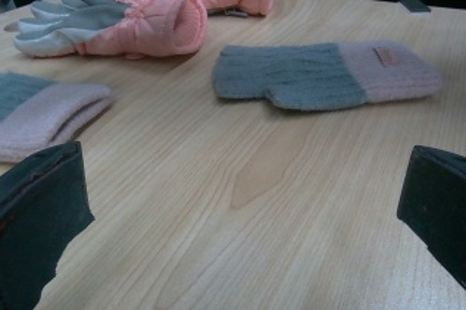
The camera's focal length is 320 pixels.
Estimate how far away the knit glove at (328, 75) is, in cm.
23.0
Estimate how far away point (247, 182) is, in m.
0.17
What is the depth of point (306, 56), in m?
0.26
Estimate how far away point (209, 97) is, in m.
0.24
